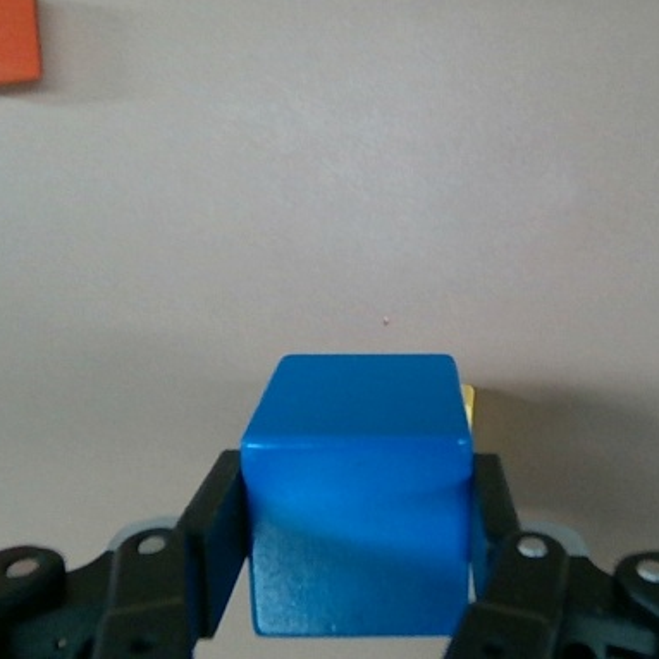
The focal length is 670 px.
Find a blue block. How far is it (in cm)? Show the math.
Location: (357, 448)
Opposite edges: (248, 495), (468, 495)
Span in pixels = 468 - 248 = 220 px
Actual span ~ 4.6 cm
Depth = focal length * actual span / span in pixels = 670 * 4.6 / 220 = 14.0 cm
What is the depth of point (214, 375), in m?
0.37
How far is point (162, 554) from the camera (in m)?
0.11
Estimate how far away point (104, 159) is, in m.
0.38
